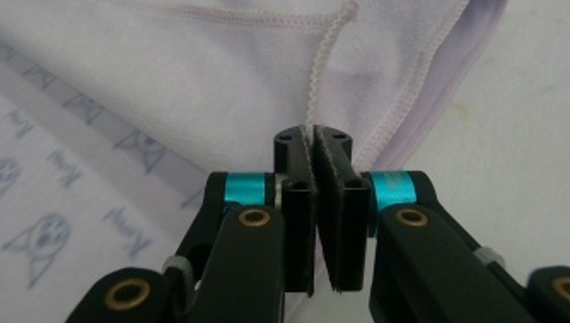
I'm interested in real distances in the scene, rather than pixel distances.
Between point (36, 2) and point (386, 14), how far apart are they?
0.213 m

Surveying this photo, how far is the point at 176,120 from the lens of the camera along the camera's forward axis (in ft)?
0.519

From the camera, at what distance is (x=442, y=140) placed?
0.152 m

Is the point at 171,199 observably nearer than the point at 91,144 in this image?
Yes

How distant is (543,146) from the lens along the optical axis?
5.68 inches

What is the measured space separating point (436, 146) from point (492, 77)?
0.153ft

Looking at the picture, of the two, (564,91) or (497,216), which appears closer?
(497,216)

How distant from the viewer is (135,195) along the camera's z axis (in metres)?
0.161

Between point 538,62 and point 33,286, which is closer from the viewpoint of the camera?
point 33,286

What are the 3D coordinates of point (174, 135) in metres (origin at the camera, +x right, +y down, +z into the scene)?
(-0.047, -0.011, 0.155)

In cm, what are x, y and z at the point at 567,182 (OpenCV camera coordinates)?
(10.1, 0.7, 13.6)

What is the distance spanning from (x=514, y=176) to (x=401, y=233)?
0.097 meters

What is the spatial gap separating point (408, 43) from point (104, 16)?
0.523 ft

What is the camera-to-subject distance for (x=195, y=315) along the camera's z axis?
0.049 meters

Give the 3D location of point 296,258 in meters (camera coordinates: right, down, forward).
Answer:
(0.002, 0.021, 0.081)

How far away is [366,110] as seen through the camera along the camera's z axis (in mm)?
136

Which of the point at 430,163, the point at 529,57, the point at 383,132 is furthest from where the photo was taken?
the point at 529,57

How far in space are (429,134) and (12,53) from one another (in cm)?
26.9

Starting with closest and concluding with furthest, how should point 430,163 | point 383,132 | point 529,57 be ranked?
point 383,132, point 430,163, point 529,57

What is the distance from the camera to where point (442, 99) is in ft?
0.533

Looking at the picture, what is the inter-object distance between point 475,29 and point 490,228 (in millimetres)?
93

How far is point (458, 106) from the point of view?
0.526ft

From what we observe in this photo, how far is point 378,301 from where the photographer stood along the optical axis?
0.076 metres
